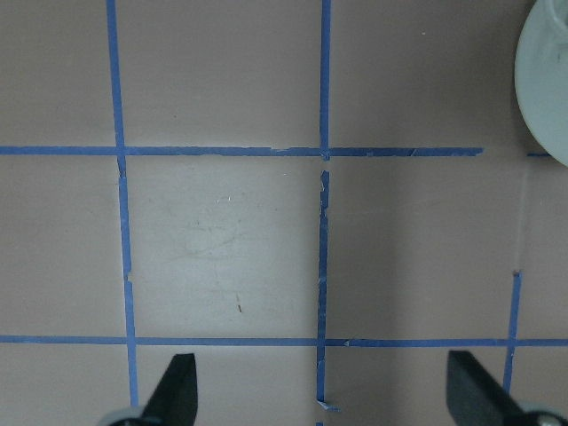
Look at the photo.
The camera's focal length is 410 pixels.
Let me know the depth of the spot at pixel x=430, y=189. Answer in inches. 19.1
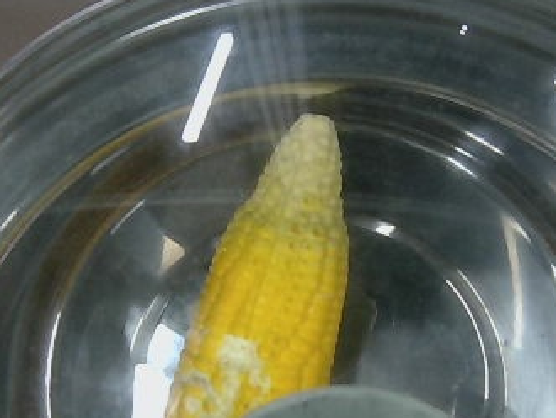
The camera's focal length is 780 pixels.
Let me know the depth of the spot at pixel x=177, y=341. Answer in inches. 10.9
